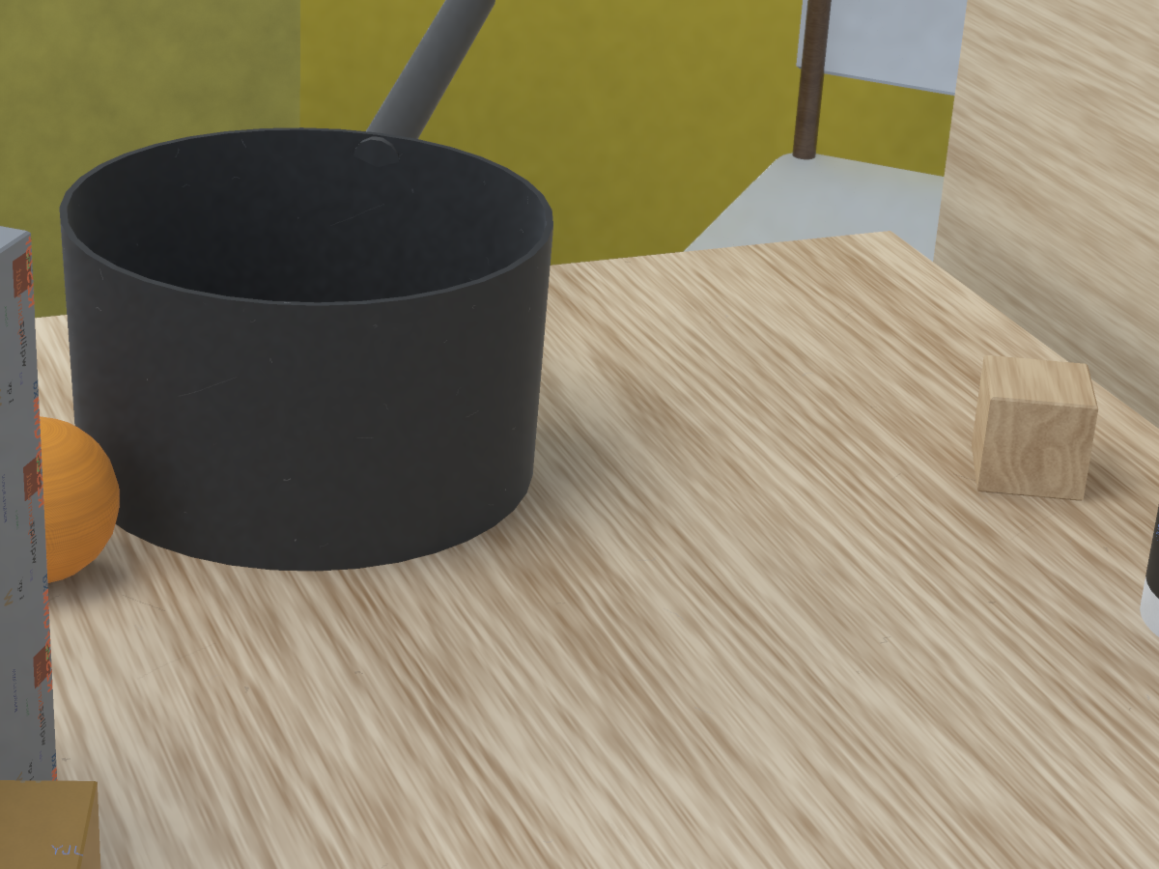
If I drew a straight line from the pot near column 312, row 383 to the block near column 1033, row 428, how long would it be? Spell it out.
three hundred seventeen millimetres
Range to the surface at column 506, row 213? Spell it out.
one thousand thirty-four millimetres
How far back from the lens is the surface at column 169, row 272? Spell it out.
one thousand sixty millimetres
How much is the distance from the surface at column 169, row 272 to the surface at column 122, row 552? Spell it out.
one hundred sixty-five millimetres
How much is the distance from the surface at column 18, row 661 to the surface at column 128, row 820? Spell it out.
seventy-one millimetres
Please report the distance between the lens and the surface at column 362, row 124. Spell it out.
three thousand six hundred fifty-one millimetres
